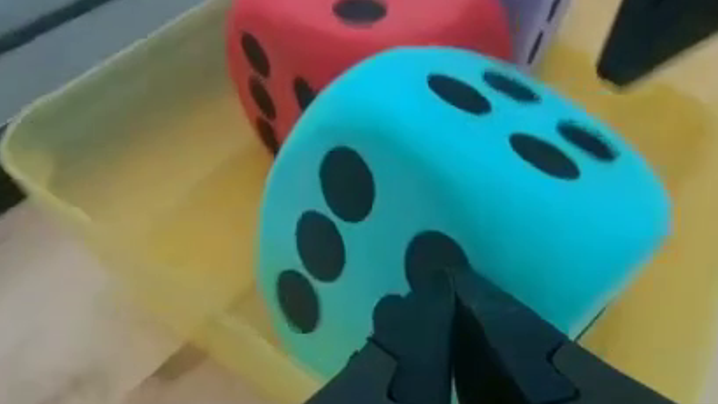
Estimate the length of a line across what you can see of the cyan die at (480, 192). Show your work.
Actual size ≈ 9.7 cm
Edge pixels: (261, 231), (647, 163)
Apparent size = √((647 − 261)² + (231 − 163)²) = 392 px
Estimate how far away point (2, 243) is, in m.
0.208
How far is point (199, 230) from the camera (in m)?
0.216
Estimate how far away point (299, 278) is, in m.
0.146
